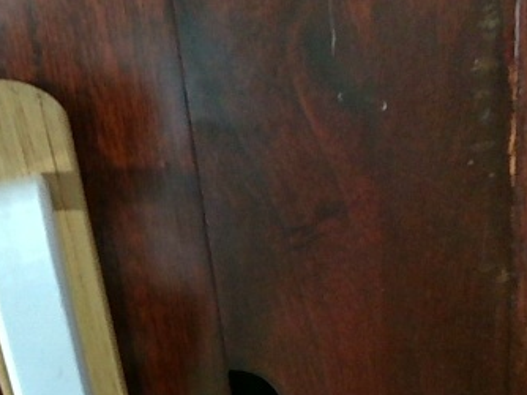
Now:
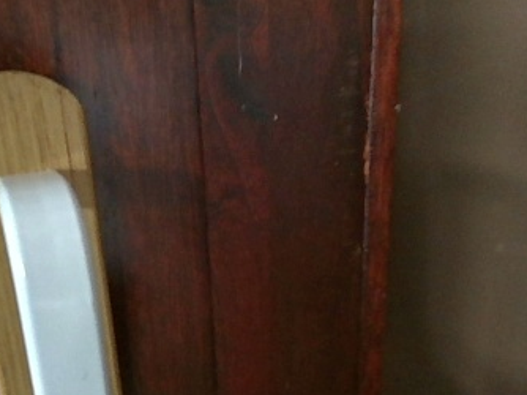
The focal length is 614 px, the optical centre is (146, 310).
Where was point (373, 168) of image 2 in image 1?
[520, 165]
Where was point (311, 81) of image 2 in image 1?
[432, 53]
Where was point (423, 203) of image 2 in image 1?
out of view
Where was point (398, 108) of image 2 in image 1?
out of view
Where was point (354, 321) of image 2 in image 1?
[499, 368]
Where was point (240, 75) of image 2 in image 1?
[334, 53]
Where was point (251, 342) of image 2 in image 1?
out of view
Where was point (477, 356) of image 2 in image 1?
out of view
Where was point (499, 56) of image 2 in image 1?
out of view
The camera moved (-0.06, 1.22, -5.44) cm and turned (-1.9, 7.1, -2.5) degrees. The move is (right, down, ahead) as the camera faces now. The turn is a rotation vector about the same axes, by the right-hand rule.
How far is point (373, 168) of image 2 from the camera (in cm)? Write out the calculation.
Same point in image 1: (520, 165)
Lens distortion: small
With the camera's turn undone = (520, 165) rotated by (1.9, -7.1, 2.5) degrees = (431, 167)
Disparity in x = 431 - 373 = 58 px
Pixels from centre = 431 - 146 = 285 px
Depth = (focal length * move right - pixels from centre * move ahead) / disparity = (614 * (-0.06) - 285 * (-5.44)) / 58 = (-36.84 - (-1550.4)) / 58 = 1513.56 / 58 = 26.1 cm
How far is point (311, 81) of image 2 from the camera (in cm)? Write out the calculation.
Same point in image 1: (432, 53)
Lens distortion: small
With the camera's turn undone = (432, 53) rotated by (1.9, -7.1, 2.5) degrees = (358, 53)
Disparity in x = 358 - 311 = 47 px
Pixels from centre = 358 - 146 = 212 px
Depth = (focal length * move right - pixels from centre * move ahead) / disparity = (614 * (-0.06) - 212 * (-5.44)) / 47 = (-36.84 - (-1153.28)) / 47 = 1116.44 / 47 = 23.8 cm
